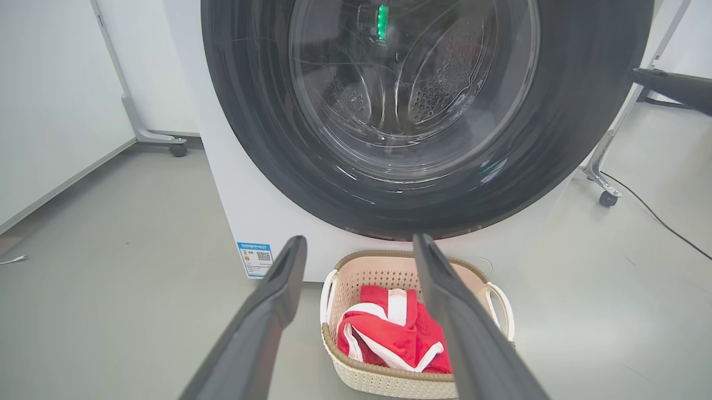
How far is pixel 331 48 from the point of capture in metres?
0.354

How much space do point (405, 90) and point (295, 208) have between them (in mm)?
260

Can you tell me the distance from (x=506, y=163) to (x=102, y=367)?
2.072 feet

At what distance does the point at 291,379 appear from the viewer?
432 millimetres

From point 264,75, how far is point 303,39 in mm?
67

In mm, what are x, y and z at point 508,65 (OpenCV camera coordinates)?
(192, -186, 337)

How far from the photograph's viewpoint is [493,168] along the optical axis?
1.206 feet

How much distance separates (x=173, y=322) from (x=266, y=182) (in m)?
0.279

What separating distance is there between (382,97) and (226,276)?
0.435 meters

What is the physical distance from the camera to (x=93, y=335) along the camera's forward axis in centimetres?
39.4

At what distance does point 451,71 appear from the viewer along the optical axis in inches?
14.22

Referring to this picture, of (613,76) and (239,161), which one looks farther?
(239,161)

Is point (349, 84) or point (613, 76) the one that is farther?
point (349, 84)

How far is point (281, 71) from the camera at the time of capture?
1.140ft

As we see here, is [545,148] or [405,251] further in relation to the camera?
[405,251]

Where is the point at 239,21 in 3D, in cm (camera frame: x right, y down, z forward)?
(-13.1, -21.4, 29.6)

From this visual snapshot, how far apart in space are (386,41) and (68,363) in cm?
62.4

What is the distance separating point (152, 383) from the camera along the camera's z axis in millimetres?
373

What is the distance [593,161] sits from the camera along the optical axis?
99.8cm

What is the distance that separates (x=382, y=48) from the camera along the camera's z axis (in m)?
0.353

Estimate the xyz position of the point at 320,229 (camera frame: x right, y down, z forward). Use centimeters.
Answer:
(-6.6, 3.0, 49.8)
